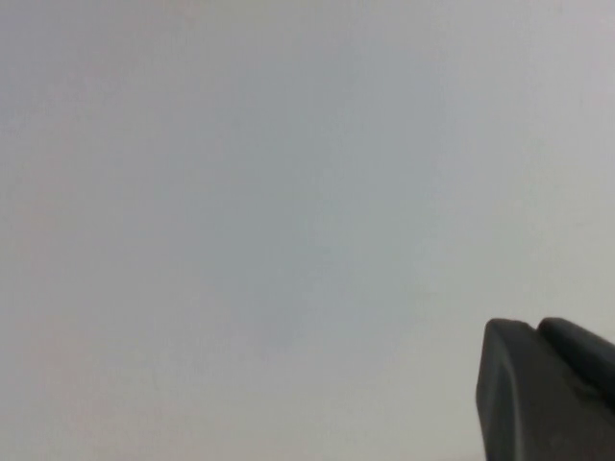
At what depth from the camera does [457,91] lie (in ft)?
1.872

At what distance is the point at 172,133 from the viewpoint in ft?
1.809

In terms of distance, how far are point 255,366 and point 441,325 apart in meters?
0.207

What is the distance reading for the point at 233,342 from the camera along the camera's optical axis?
616 mm

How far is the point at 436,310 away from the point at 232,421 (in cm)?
25.4

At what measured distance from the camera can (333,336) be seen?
62.8 centimetres

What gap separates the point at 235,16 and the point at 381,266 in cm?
28.3

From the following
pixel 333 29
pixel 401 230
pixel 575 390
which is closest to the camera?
pixel 575 390

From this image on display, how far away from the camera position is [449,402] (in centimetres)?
66.3

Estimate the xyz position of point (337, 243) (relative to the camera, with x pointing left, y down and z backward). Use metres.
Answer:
(-0.038, 0.005, -0.600)

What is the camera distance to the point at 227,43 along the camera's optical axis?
533 mm

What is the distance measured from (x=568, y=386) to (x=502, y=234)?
0.559 meters

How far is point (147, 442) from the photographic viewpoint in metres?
0.633

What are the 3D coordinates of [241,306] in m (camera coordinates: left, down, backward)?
(0.062, 0.072, -0.607)

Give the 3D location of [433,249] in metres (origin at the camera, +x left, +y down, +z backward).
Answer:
(-0.140, 0.012, -0.614)

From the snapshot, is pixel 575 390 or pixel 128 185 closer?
pixel 575 390

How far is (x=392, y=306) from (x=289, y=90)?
251 mm

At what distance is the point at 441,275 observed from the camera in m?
0.623

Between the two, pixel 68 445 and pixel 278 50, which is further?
pixel 68 445

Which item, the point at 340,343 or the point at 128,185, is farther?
the point at 340,343

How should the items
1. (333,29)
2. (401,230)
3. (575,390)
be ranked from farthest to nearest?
(401,230), (333,29), (575,390)

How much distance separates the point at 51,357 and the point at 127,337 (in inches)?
3.06

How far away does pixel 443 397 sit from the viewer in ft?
2.166
